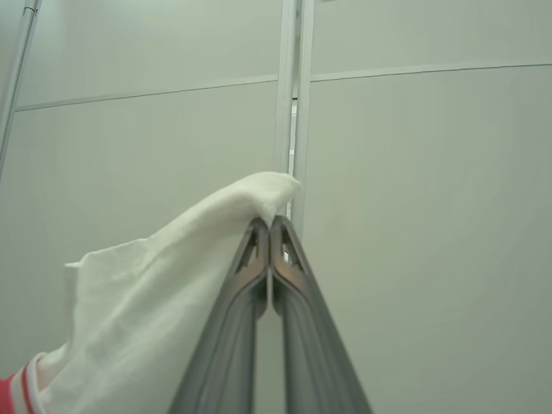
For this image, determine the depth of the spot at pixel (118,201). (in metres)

around 0.808m

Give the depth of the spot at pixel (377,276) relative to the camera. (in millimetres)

around 637mm

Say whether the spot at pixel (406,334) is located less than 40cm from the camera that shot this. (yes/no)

no

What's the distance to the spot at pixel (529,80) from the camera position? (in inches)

around 24.7in

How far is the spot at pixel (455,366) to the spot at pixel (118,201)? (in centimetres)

around 85.0cm

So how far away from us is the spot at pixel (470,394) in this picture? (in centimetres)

around 57.8cm

